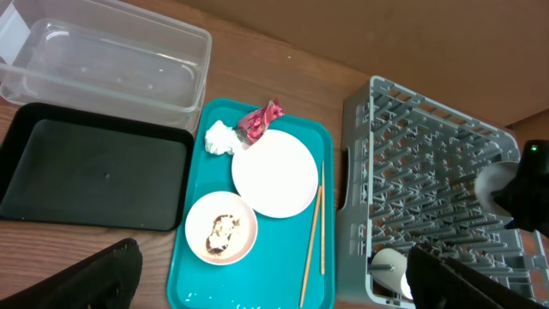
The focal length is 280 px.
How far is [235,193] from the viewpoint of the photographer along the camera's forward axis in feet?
1.774

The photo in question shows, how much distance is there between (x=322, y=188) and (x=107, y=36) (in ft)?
1.774

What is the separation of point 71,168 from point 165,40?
11.51 inches

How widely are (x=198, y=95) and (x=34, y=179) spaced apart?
0.287 metres

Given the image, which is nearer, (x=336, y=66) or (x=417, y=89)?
(x=336, y=66)

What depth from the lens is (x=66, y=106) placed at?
1.498 ft

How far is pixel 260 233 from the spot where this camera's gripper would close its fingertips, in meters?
0.450

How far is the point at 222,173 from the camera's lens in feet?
1.787

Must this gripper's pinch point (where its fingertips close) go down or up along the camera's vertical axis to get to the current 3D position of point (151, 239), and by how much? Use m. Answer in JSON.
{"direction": "down", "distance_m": 0.105}

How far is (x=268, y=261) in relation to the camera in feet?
1.693

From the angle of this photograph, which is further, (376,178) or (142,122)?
(376,178)

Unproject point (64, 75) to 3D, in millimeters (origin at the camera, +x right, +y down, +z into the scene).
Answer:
(-385, -146, 503)

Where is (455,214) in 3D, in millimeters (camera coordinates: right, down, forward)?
(445, 145, 685)

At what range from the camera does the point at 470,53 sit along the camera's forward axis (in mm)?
708

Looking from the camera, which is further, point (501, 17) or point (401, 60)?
point (401, 60)

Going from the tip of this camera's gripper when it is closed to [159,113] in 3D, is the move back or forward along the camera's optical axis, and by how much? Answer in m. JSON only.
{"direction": "forward", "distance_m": 0.373}

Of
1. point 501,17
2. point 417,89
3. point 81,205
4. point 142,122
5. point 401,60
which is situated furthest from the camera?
point 417,89

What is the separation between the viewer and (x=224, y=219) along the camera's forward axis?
48.9 centimetres

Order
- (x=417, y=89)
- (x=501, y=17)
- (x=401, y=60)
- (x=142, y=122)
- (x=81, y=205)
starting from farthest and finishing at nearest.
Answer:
(x=417, y=89) > (x=401, y=60) > (x=501, y=17) > (x=142, y=122) > (x=81, y=205)

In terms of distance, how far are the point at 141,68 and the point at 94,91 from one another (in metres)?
0.165

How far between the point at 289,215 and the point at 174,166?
23.8 centimetres

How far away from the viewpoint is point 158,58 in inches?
22.90

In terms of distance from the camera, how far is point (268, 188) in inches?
22.31

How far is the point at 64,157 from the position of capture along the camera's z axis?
457 millimetres

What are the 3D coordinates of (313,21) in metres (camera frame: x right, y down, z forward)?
(0.092, -0.324, 0.672)

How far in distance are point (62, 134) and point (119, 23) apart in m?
0.229

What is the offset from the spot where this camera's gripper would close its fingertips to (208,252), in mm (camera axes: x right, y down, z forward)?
(-112, 128, 369)
